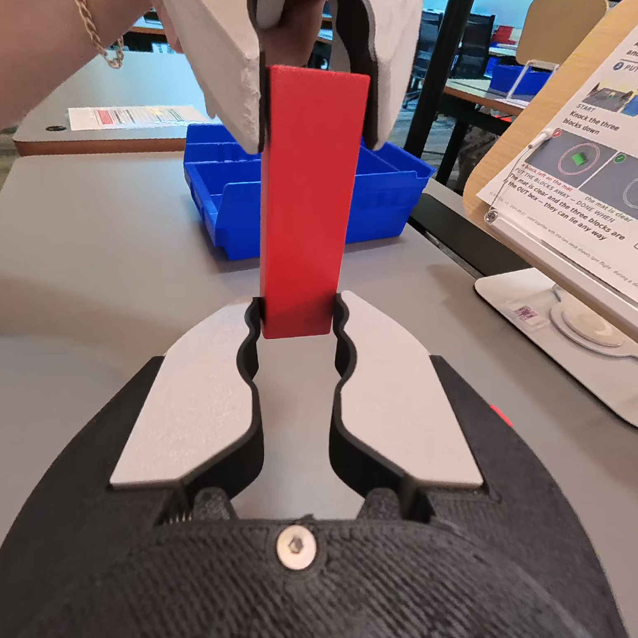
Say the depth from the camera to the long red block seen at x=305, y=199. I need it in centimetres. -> I'd say 10.4 cm.
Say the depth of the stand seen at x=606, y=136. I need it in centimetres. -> I'd say 30.3 cm.
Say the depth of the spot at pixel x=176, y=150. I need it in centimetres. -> I'd say 65.6 cm.
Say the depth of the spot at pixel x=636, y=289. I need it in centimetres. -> I'd say 26.3 cm.
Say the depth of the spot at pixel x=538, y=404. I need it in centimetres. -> I'd say 31.8 cm.
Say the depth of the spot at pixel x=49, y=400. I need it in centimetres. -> I'd say 24.5 cm.
